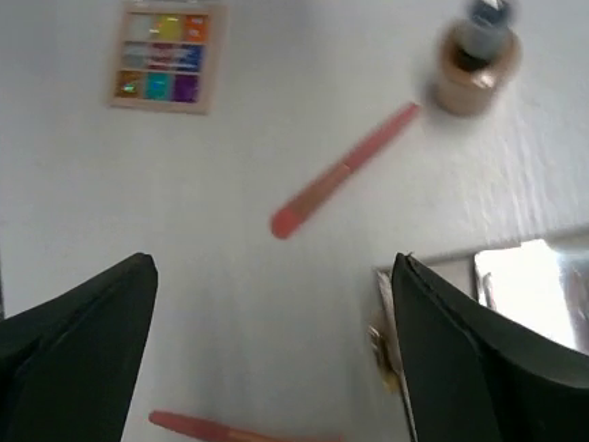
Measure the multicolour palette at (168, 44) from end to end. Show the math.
Physical span ≈ 7.2 cm
Opposite edges: (161, 110), (174, 0)
Span in pixels = √((174 − 161)² + (110 − 0)²) = 111 px
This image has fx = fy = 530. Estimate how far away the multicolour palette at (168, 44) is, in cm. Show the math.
Distance = focal length × physical span / span in pixels = 530 × 7.2 / 111 = 34.4 cm
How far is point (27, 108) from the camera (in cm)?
35.4
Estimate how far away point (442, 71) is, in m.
0.254
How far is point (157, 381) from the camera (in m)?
0.315
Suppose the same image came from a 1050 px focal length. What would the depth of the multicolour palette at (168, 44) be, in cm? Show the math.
Distance = focal length × physical span / span in pixels = 1050 × 7.2 / 111 = 68.1 cm
